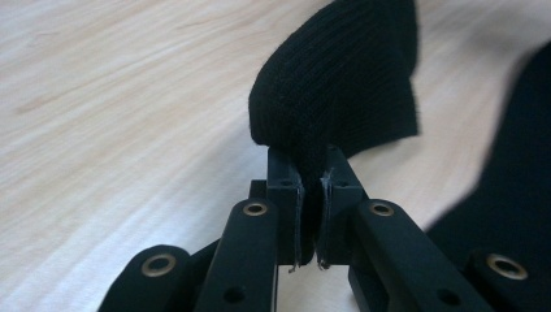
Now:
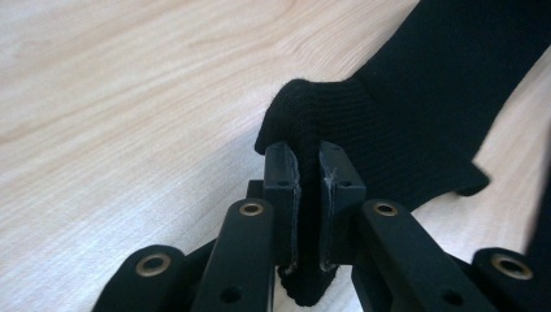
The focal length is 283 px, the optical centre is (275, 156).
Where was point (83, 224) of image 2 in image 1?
[92, 170]
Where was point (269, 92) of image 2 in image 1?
[248, 61]
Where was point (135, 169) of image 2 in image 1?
[134, 127]
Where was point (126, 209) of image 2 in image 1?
[127, 157]
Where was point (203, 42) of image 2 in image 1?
[190, 25]
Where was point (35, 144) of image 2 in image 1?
[49, 112]
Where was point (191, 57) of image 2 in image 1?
[180, 38]
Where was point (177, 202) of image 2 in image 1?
[170, 149]
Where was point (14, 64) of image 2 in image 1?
[29, 52]
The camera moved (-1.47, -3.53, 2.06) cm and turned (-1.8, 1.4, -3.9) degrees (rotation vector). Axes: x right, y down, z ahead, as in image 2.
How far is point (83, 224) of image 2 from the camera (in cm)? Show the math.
Match in image 1: (92, 170)
Lens distortion: small
With the camera's turn undone = (92, 170) rotated by (1.8, -1.4, 3.9) degrees = (82, 148)
Parallax in y = 148 − 224 = -76 px
Pixels from centre = 148 − 156 = -8 px
Depth = (focal length × move down − pixels from centre × move ahead) / parallax = (283 × (-3.53) − (-8) × 2.06) / (-76) = (-998.99 − (-16.48)) / (-76) = -982.51 / (-76) = 12.9 cm
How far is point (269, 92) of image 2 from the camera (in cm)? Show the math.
Match in image 1: (248, 61)
Lens distortion: small
With the camera's turn undone = (248, 61) rotated by (1.8, -1.4, 3.9) degrees = (248, 49)
Parallax in y = 49 − 92 = -43 px
Pixels from centre = 49 − 156 = -107 px
Depth = (focal length × move down − pixels from centre × move ahead) / parallax = (283 × (-3.53) − (-107) × 2.06) / (-43) = (-998.99 − (-220.42)) / (-43) = -778.57 / (-43) = 18.1 cm
